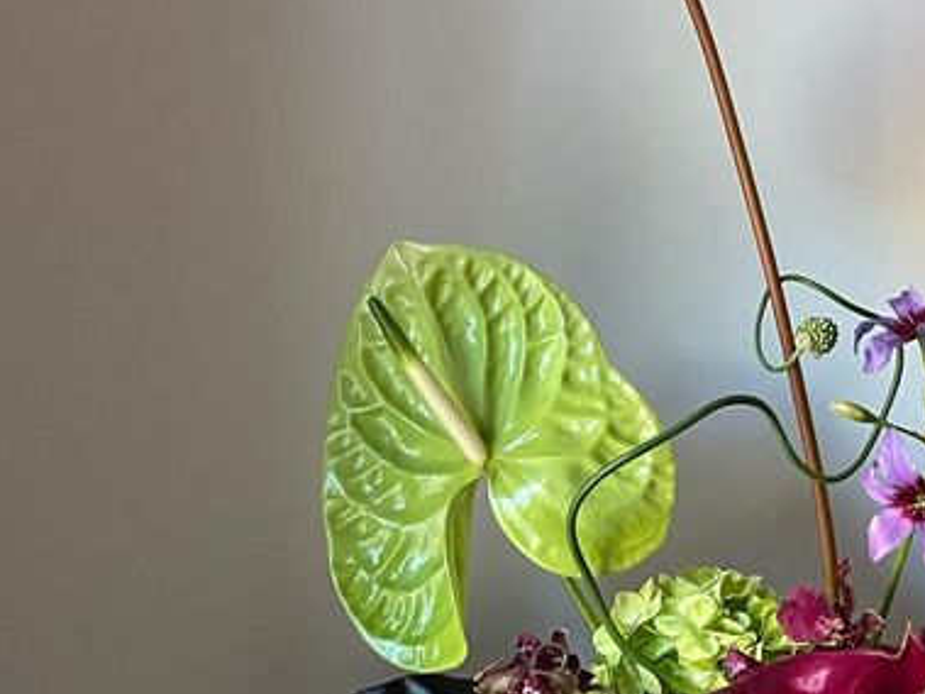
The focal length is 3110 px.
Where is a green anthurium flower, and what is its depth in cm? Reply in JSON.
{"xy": [467, 426], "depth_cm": 96.5}
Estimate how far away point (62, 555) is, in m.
1.108
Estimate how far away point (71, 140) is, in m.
1.083
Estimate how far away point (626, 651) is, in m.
0.935
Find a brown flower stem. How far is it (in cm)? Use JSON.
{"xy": [760, 250], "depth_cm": 99.2}
